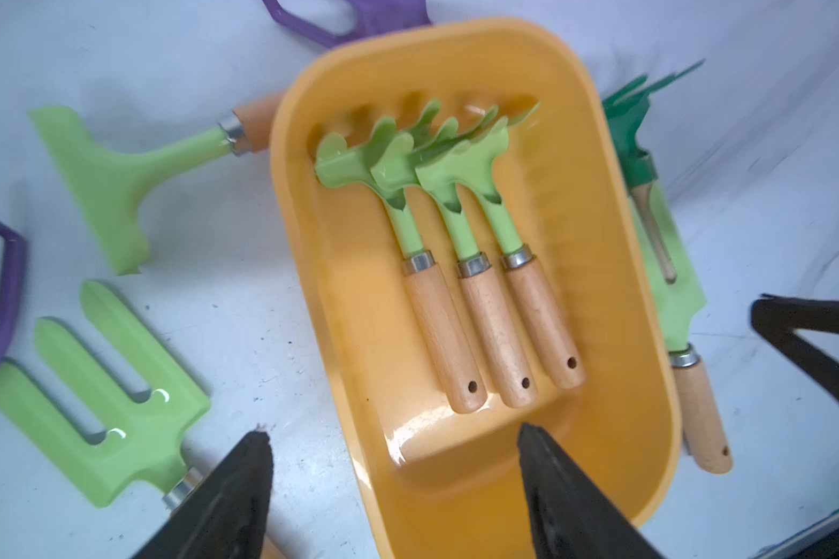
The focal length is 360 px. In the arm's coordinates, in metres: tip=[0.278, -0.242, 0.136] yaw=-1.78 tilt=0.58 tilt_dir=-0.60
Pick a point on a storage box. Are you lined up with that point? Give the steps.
Storage box: at (355, 306)
Spot straight below the gripper: (347, 374)
Offset right in the image ≈ 0.013 m
Offset up in the image ≈ 0.021 m
Image right, in the arm's axes = (cos(yaw), sin(yaw)) = (cos(-1.78), sin(-1.78)) = (-0.208, -0.978)
Image up, in the arm's axes = (-sin(yaw), cos(yaw)) = (0.978, -0.208)
Move = offset right · image right + offset up · image up = 0.013 · (-0.208, -0.978) + 0.021 · (0.978, -0.208) = (0.018, -0.017) m
Target = tip + move = (0.278, -0.242) + (0.018, -0.017) = (0.296, -0.259) m
Length of the move = √(0.018² + (-0.017)²) = 0.025 m
Lined up (within 0.02 m)? 0.025 ≥ 0.02, so no
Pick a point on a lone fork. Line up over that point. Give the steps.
Lone fork: at (106, 389)
Spot straight below the gripper: (347, 374)
Offset right in the image ≈ -0.115 m
Offset up in the image ≈ -0.016 m
Image right, in the arm's axes = (cos(yaw), sin(yaw)) = (cos(-1.78), sin(-1.78)) = (-0.208, -0.978)
Image up, in the arm's axes = (-sin(yaw), cos(yaw)) = (0.978, -0.208)
Move = offset right · image right + offset up · image up = -0.115 · (-0.208, -0.978) + (-0.016) · (0.978, -0.208) = (0.008, 0.116) m
Target = tip + move = (0.278, -0.242) + (0.008, 0.116) = (0.286, -0.126) m
Length of the move = √(0.008² + 0.116²) = 0.116 m
Lined up already (within 0.02 m)? 0.116 ≥ 0.02, so no
